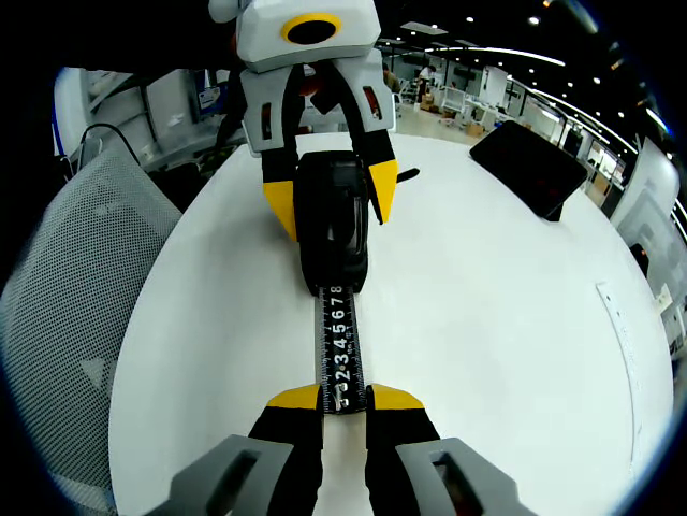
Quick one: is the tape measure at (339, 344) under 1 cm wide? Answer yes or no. No.
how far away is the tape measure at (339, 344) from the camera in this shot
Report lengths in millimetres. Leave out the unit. 133
